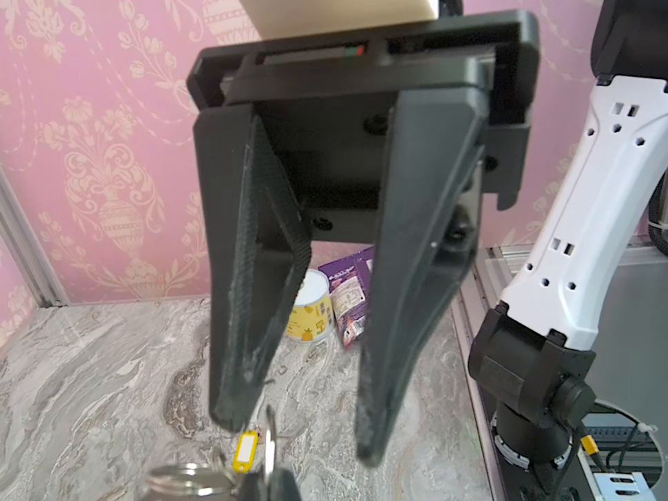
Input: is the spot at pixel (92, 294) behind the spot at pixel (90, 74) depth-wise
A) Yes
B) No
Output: A
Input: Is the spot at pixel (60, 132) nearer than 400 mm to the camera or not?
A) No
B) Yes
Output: A
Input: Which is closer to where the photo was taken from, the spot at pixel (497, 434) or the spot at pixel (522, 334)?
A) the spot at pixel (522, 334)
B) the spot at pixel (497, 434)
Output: A
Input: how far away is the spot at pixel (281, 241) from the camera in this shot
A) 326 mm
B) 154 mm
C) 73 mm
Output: B
